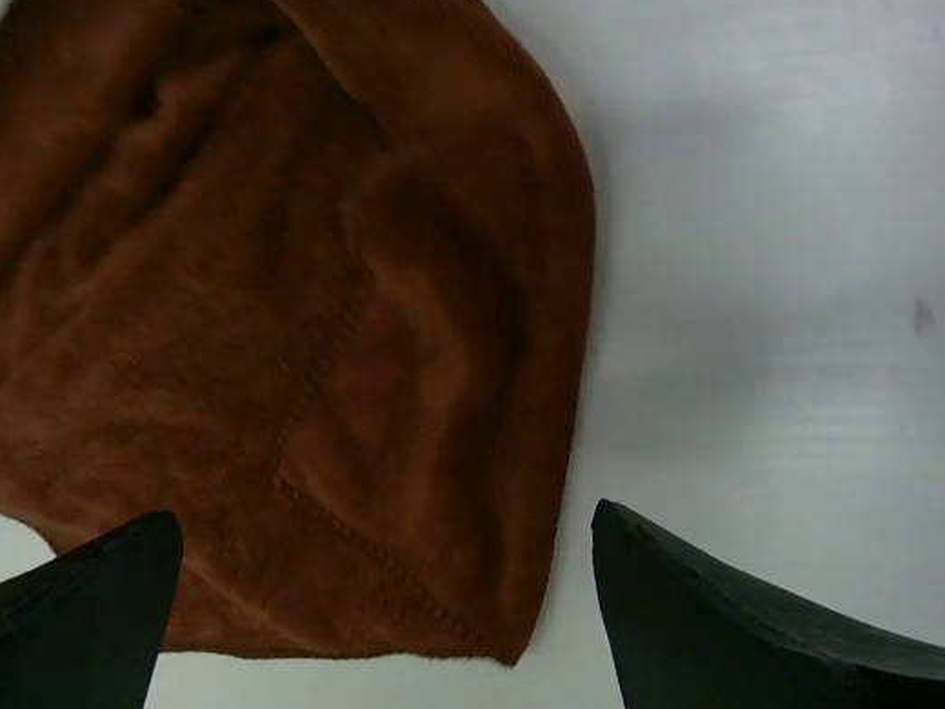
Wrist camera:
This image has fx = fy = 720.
Input: how far forward must the claw go to be level with the brown towel at pixel [229, 257]
Output: approx. 3.7 in
Input: To grab the brown towel at pixel [229, 257], do I steer left or right?
Output: left
